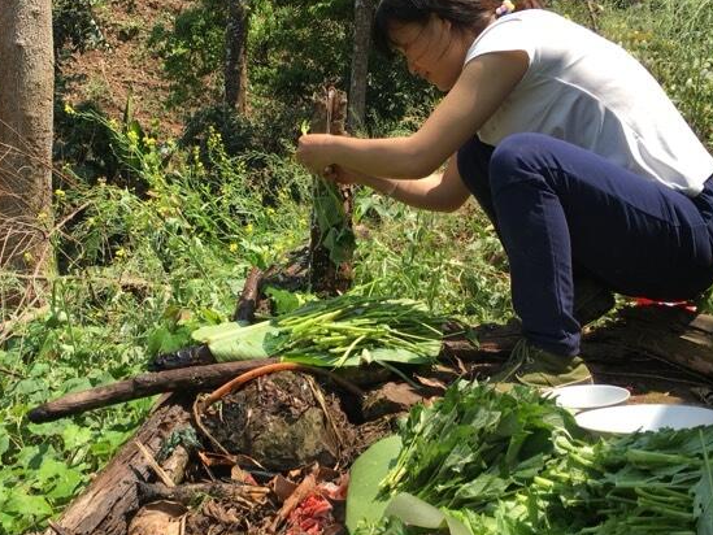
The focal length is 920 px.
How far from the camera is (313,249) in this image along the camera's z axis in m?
3.64

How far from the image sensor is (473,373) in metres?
2.99

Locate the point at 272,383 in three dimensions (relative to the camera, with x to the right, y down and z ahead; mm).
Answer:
(-255, 351, 2775)

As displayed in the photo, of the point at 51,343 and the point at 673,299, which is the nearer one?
the point at 673,299

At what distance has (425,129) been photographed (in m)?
2.73

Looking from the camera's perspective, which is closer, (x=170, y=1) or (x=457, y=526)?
(x=457, y=526)

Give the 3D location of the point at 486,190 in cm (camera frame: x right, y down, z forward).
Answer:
(44, -26, 313)

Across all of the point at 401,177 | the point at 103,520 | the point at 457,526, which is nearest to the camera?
the point at 457,526

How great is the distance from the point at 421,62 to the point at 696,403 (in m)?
1.35

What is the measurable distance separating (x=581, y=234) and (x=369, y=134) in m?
8.43

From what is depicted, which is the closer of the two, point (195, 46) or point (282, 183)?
point (282, 183)

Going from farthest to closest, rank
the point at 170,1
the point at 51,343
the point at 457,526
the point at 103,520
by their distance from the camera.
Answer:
the point at 170,1, the point at 51,343, the point at 103,520, the point at 457,526

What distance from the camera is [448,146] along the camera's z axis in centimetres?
272

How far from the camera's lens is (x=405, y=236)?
4313mm

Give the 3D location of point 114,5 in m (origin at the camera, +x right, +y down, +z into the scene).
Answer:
(-4.67, -5.05, 17.87)

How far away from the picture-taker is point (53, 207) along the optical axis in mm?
5876

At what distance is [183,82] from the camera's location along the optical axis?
15358 millimetres

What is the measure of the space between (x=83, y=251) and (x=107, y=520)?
8.33 ft

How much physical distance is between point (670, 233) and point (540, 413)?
84 centimetres

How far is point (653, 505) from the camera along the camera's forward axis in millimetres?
1737

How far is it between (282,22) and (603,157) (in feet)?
41.3

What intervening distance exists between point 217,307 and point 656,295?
1889 millimetres

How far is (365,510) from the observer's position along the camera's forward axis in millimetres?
2214
